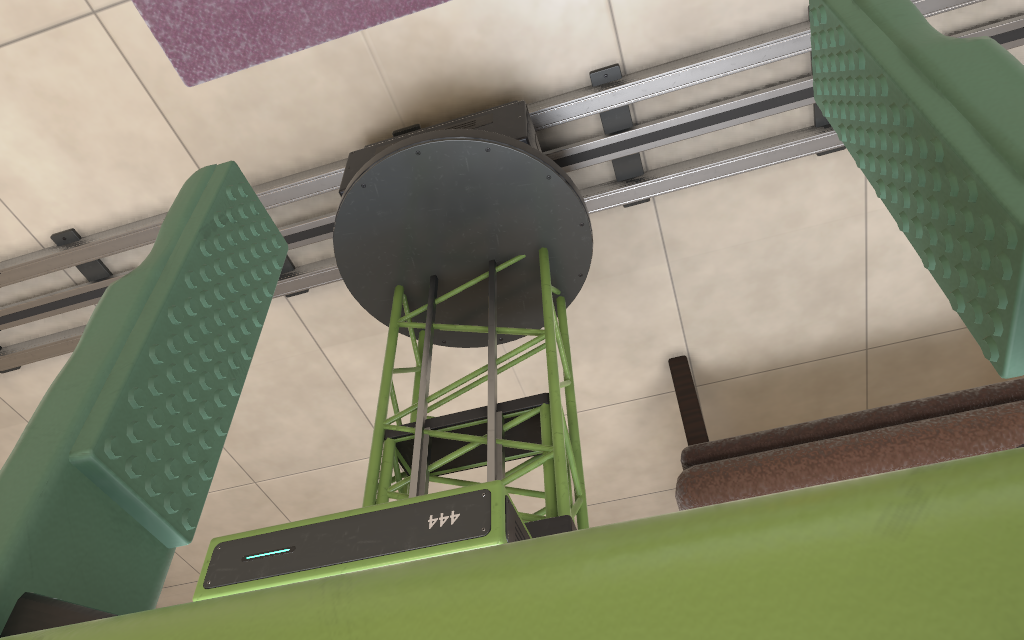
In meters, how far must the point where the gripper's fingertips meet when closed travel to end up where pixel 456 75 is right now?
1.427

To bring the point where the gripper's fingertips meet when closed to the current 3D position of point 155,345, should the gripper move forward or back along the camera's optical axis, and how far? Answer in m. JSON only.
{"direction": "back", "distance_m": 0.033}

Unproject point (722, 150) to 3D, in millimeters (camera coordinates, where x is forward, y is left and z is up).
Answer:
(1612, -441, 355)

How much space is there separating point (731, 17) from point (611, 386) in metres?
1.006

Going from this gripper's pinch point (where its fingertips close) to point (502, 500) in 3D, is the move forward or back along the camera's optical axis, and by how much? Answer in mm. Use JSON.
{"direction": "forward", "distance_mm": 662}

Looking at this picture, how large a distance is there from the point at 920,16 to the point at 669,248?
1.708 m

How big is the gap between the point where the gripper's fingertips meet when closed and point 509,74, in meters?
1.424

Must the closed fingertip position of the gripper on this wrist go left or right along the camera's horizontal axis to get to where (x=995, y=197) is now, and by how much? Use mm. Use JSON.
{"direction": "right", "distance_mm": 48}

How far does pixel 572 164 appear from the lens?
62.95 inches

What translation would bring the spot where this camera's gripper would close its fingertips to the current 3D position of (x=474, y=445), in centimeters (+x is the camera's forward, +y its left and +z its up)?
(102.6, 5.8, -22.5)

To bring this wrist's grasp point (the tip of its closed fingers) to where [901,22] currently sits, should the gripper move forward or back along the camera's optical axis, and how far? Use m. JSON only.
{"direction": "back", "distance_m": 0.035}

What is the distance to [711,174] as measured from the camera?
160.7 centimetres

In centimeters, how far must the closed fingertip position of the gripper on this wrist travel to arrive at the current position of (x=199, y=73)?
65.0

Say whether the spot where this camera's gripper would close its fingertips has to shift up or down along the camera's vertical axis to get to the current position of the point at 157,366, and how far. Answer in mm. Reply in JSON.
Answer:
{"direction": "down", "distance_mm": 41}

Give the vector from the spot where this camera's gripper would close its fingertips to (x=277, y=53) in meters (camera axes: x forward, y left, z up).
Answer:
(0.542, 0.210, 0.202)

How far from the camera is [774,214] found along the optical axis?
67.92 inches

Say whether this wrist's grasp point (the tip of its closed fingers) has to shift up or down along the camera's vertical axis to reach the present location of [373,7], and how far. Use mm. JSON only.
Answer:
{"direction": "up", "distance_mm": 233}

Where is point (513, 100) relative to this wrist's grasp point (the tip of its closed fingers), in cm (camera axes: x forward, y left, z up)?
(138.9, -0.2, 40.2)

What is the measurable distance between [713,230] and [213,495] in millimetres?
1702

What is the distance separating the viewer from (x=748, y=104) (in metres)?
1.517
